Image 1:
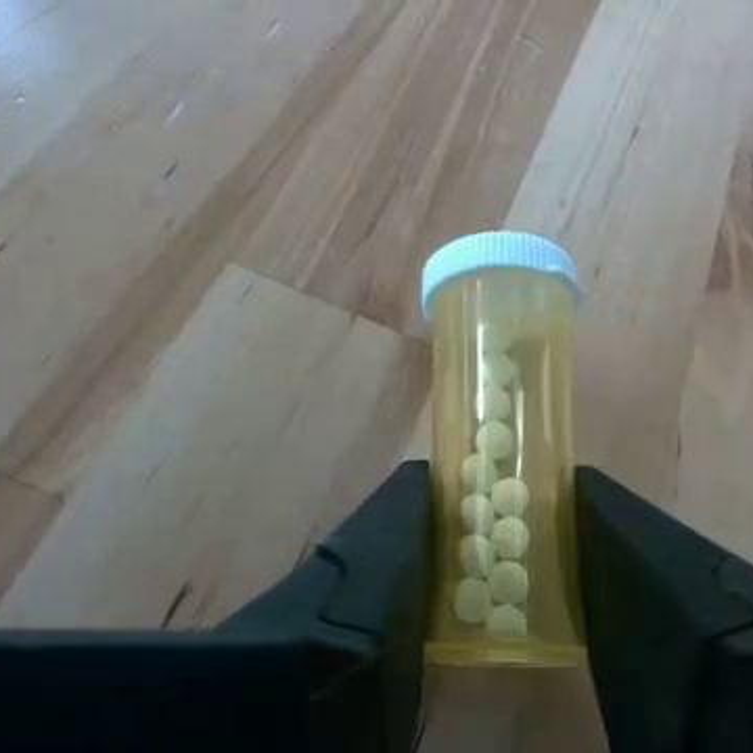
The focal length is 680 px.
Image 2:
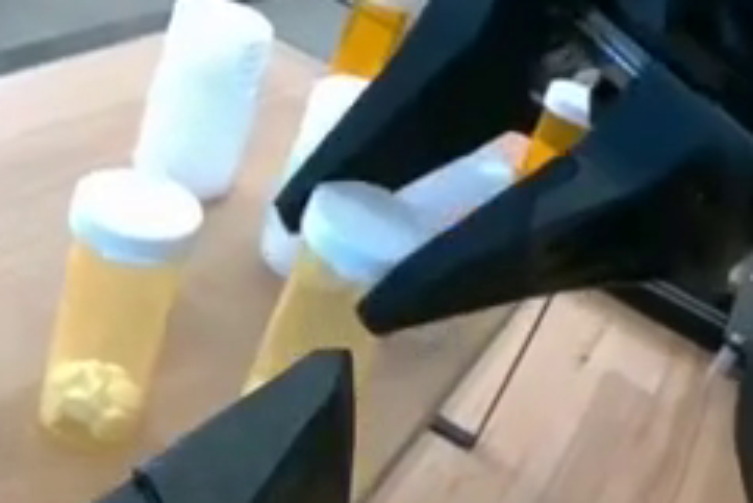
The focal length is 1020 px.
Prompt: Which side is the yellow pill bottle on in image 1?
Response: right

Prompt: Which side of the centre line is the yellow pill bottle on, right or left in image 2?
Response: left

